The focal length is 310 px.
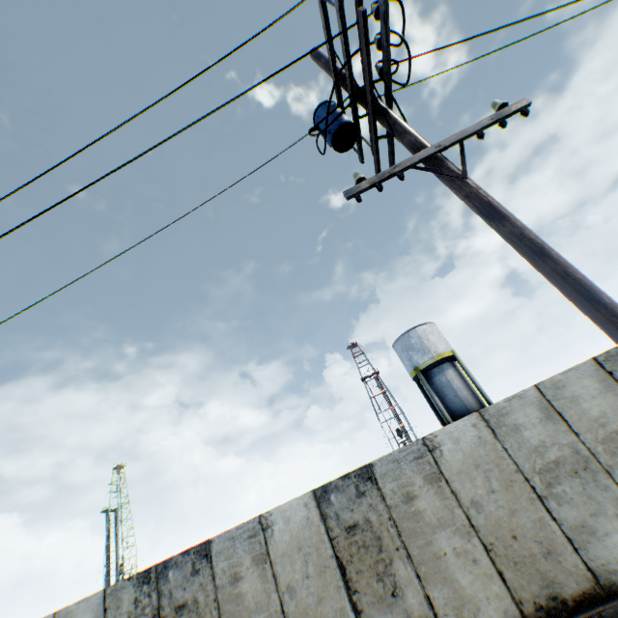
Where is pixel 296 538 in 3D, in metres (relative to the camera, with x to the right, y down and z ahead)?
(-0.23, 4.44, 5.99)

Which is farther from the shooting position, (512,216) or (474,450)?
(474,450)

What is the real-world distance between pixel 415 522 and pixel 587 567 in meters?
2.51

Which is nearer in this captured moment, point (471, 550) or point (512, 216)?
point (512, 216)

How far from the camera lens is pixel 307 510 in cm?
616

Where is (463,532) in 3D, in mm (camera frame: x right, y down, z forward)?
(2686, 3874, 5355)

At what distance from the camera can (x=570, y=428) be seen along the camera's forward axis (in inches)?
221

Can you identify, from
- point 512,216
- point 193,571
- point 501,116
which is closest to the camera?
point 512,216

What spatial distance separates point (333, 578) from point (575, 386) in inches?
226

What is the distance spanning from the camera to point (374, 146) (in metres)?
4.80

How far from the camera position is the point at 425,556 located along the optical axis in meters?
5.35

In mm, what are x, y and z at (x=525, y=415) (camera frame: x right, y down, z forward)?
(4138, 2037, 5898)

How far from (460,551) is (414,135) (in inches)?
259

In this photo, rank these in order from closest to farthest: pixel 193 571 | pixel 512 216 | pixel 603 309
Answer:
pixel 603 309 < pixel 512 216 < pixel 193 571

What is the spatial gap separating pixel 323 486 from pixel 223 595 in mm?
2691

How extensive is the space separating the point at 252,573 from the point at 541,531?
17.0 feet

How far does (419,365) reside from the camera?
2422 cm

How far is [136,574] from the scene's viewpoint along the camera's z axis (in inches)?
255

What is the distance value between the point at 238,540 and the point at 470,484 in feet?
15.3

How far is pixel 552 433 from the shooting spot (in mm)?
5660

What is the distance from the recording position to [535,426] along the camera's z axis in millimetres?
5777

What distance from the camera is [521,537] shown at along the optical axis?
513 cm

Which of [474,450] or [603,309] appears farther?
[474,450]
